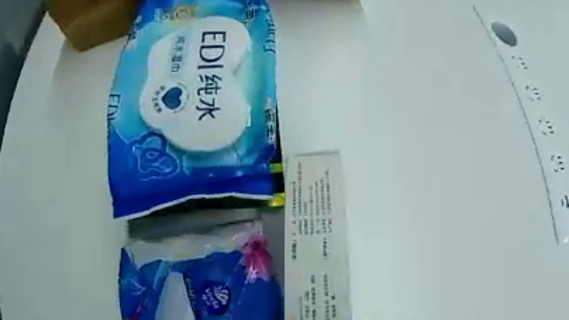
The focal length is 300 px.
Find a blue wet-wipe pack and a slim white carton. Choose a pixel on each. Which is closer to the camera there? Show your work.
Blue wet-wipe pack: pixel (195, 97), depth ~ 16.7 cm
Slim white carton: pixel (319, 277), depth ~ 11.8 cm
Depths: 11.8 < 16.7
Answer: slim white carton
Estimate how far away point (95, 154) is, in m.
0.19
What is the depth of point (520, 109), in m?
0.25
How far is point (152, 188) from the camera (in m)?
0.15
